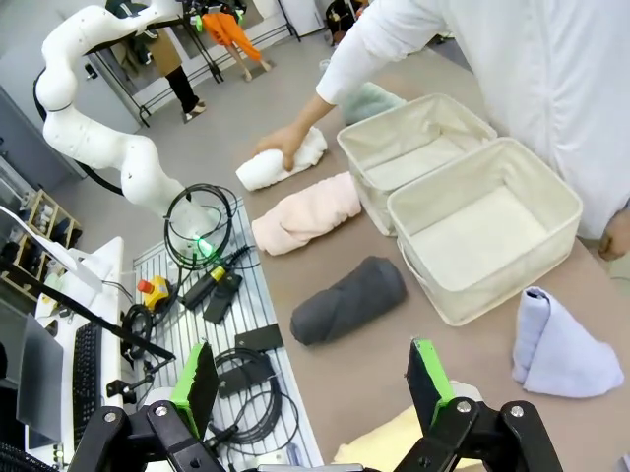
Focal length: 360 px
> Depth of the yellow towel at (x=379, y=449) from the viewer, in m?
Approximately 0.433m.
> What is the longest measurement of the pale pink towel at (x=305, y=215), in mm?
Around 233mm long.
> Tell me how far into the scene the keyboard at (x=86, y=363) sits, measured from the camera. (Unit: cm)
I'd estimate 90.3cm.
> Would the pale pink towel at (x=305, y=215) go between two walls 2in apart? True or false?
false
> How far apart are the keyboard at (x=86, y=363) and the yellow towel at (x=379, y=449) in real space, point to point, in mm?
They're about 928mm apart.
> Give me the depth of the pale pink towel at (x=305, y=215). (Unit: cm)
Roughly 73.0cm.
